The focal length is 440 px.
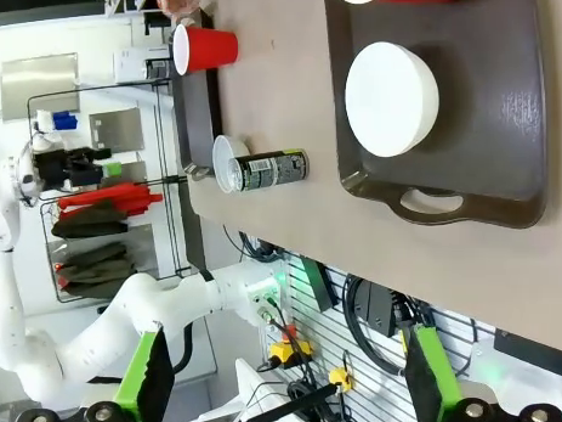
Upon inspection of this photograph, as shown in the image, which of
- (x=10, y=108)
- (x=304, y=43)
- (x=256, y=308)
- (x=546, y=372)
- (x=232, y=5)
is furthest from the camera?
(x=10, y=108)

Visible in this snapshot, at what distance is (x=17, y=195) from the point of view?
724 millimetres

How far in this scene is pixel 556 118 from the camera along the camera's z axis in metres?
0.310

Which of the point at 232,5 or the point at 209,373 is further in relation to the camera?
the point at 209,373

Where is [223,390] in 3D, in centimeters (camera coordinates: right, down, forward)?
(-63.5, 199.2, 459.2)

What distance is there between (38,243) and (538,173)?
4.604 meters

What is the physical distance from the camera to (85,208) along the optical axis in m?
4.069

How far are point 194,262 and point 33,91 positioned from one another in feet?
7.868

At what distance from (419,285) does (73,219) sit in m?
4.181

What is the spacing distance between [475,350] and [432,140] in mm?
357

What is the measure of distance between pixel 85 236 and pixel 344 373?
3.817m

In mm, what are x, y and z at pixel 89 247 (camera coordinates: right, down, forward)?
(-1961, 368, 4212)

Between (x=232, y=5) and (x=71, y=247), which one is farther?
(x=71, y=247)

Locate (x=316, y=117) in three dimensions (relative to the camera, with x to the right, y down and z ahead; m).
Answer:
(0.051, -0.135, 0.627)

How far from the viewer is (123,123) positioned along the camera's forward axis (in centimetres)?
413.8

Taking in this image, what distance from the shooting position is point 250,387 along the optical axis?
1.341 meters

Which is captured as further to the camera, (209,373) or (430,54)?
(209,373)

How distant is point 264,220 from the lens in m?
0.852

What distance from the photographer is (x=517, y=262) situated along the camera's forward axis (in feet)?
1.218

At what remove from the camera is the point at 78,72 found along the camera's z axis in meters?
3.856

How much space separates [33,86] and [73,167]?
3.744 meters

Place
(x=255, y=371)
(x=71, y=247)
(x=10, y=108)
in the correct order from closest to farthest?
(x=255, y=371) → (x=10, y=108) → (x=71, y=247)

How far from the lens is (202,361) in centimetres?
460.7
